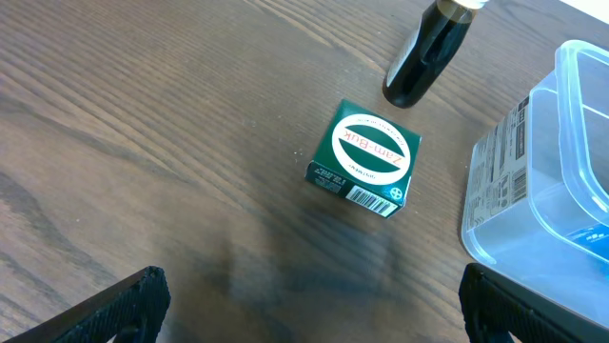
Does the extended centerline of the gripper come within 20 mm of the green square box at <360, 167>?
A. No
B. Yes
A
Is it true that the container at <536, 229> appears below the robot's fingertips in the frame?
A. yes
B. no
B
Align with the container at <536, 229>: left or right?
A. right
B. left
A
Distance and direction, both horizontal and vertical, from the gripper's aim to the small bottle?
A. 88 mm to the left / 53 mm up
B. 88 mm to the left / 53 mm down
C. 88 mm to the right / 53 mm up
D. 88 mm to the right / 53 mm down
C
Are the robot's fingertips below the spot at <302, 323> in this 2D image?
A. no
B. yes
A
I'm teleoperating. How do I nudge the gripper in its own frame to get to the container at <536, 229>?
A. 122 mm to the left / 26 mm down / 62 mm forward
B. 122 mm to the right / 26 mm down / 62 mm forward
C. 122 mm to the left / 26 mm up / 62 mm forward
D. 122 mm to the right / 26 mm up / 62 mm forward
B
